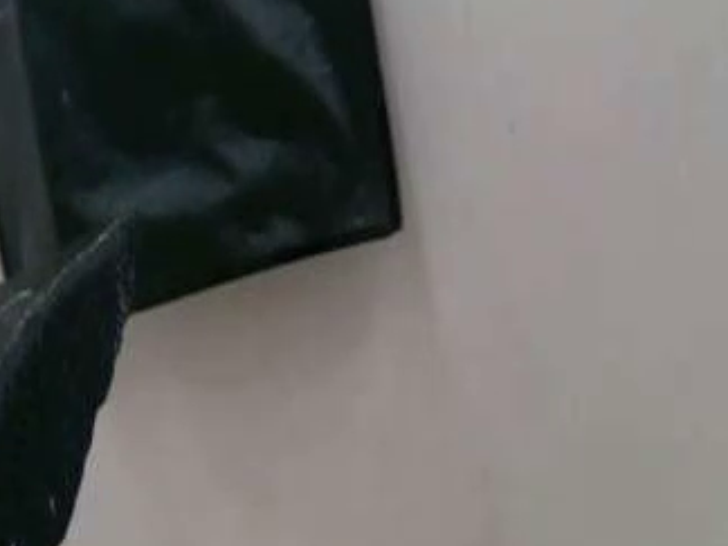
distance from camera to the point at (288, 385) - 61.2cm
distance from camera to the point at (529, 246) - 54.1cm
distance from camera to the point at (634, 302) - 54.0cm
distance from camera to the point at (383, 144) - 50.4cm
distance from camera to the point at (353, 124) - 50.0cm
distance from camera to the point at (598, 212) - 52.5cm
distance the point at (529, 246) to the point at (383, 144) - 12.7cm
